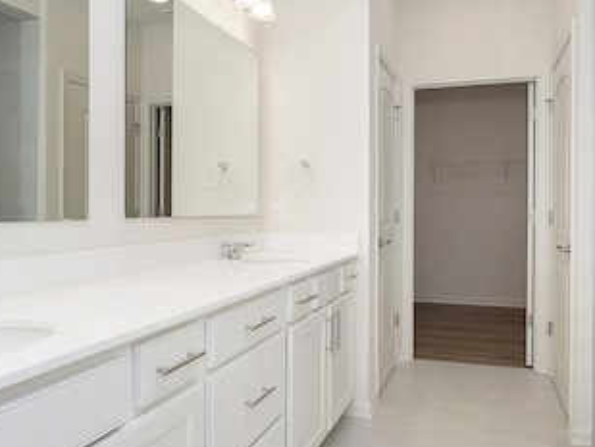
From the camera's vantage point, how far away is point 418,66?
419 cm

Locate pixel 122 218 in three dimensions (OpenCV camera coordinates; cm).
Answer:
(-62, -2, 202)

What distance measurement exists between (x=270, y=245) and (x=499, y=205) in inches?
159

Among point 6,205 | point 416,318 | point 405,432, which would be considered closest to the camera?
point 6,205

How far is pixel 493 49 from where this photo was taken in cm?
404

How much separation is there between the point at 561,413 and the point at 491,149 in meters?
3.75

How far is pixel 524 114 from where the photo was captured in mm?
6303

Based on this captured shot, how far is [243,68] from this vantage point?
3.02 m

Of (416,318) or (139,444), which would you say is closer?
(139,444)

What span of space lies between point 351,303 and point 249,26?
156 cm

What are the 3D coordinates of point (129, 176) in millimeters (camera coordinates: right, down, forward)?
(-602, -171, 2050)

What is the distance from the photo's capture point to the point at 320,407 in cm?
247

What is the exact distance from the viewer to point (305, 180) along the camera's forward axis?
320 cm

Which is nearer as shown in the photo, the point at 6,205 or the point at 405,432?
the point at 6,205

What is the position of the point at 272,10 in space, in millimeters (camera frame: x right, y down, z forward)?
(-138, -1146, 3077)

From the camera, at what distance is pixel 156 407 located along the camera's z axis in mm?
1243

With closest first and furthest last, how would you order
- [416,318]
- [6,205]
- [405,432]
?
[6,205] → [405,432] → [416,318]

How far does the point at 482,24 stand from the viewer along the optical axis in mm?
4059

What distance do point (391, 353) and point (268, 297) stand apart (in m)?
2.26

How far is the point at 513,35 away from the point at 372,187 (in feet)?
5.66

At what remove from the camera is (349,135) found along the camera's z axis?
3104 millimetres

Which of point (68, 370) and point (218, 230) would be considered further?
point (218, 230)

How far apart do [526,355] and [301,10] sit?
2.87 meters
